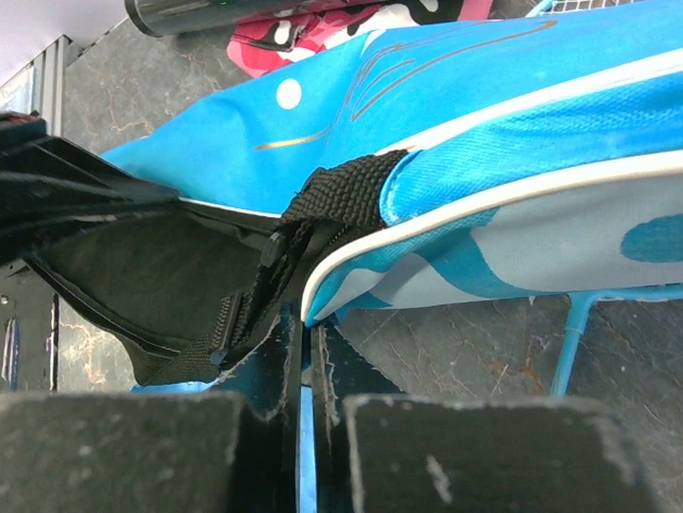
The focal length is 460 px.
If you measured from the camera, would the surface at (13, 98) or the surface at (525, 196) be closer?
The surface at (525, 196)
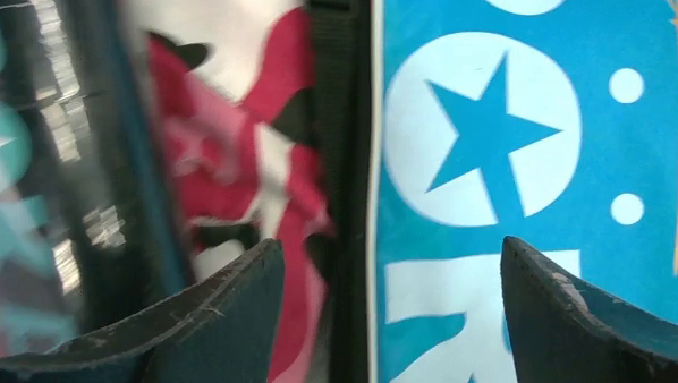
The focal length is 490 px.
If you measured from the camera, would the surface at (0, 347) or the surface at (501, 113) be closer?
The surface at (0, 347)
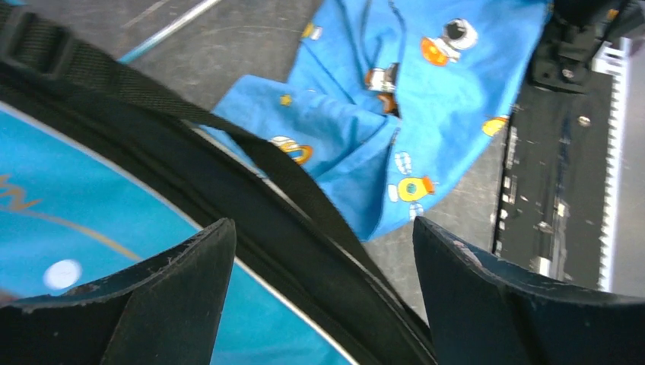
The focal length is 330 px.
If you measured from the camera, would the surface at (189, 334) or the surface at (553, 63) be closer?
The surface at (189, 334)
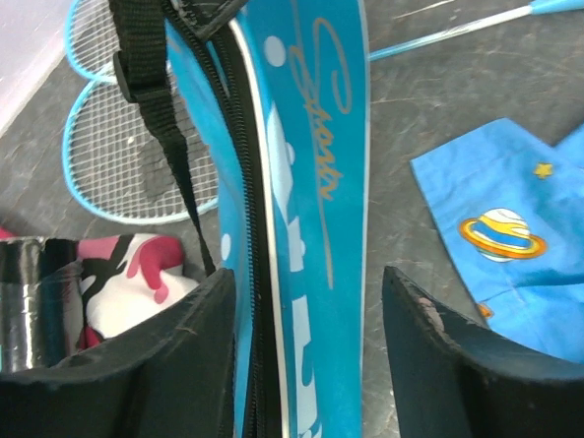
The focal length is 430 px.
If you measured from the camera, would the surface at (261, 245) or the surface at (158, 410) be closer?
The surface at (158, 410)
